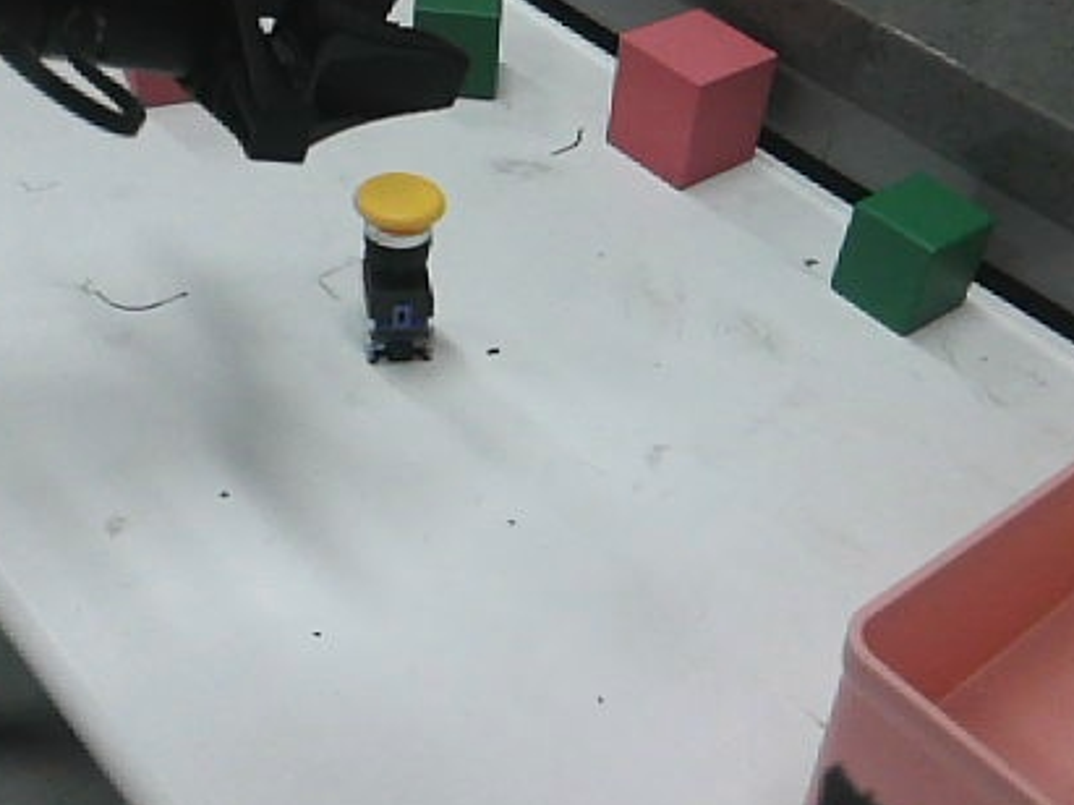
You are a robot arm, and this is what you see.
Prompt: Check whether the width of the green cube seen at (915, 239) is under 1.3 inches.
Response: Nope

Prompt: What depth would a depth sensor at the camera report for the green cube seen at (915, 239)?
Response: About 23.4 inches

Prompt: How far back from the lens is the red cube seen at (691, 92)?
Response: About 25.8 inches

